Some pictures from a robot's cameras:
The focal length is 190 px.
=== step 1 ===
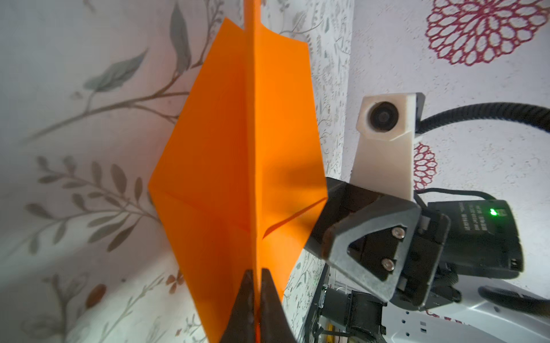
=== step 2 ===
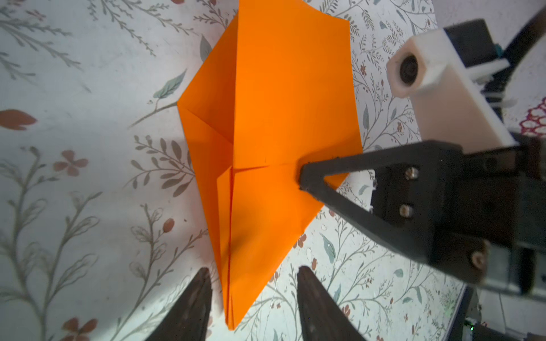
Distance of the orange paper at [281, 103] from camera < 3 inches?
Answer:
no
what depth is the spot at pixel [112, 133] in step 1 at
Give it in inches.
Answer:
2.9
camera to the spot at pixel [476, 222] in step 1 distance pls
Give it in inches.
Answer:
6.4
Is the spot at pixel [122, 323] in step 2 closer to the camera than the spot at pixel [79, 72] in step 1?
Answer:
no
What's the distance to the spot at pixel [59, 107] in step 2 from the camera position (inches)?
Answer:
3.7
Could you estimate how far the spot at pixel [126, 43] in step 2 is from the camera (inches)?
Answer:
4.4
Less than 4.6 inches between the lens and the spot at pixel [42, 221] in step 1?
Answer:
yes
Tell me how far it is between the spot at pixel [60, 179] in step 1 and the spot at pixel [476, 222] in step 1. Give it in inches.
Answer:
10.7
